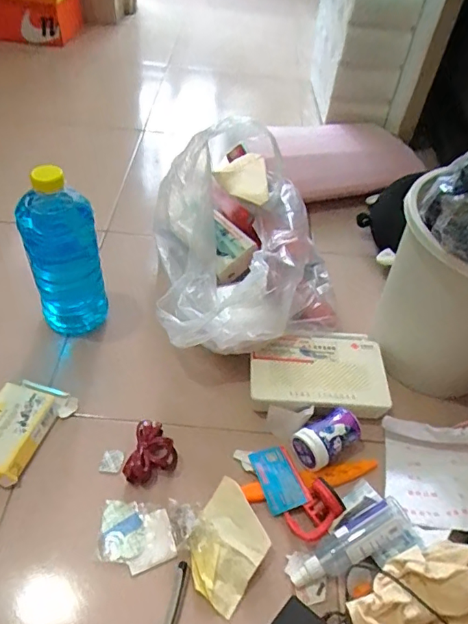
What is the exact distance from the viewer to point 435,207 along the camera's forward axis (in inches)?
21.90

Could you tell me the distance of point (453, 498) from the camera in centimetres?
58.7

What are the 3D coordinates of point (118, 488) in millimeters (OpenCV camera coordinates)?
(-143, 218, 610)

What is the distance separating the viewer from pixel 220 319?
2.163 ft

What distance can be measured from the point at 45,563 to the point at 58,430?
16.5 centimetres

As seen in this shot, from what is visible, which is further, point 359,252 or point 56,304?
point 359,252

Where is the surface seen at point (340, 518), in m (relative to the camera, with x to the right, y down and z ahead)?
(0.124, 0.238, 0.568)

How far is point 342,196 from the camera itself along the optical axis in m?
1.023

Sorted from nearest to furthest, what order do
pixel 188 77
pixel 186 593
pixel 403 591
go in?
pixel 403 591 < pixel 186 593 < pixel 188 77

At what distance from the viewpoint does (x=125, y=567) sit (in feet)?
1.802

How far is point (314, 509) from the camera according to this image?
1.935ft

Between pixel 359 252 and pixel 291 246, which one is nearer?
pixel 291 246

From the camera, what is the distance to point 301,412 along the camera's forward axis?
660mm

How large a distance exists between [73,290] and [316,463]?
41.6 centimetres

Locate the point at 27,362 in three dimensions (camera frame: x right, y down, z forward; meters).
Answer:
(-0.313, 0.077, 0.746)

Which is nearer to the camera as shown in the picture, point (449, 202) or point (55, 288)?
point (449, 202)

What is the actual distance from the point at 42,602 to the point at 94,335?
0.358 metres

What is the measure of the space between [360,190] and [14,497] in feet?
2.783

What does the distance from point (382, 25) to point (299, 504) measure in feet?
3.335

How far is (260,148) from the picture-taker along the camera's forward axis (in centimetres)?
100.2

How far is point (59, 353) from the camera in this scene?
2.446ft

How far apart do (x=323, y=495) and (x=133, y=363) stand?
332 mm

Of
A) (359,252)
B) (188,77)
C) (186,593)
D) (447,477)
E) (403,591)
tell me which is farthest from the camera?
(188,77)
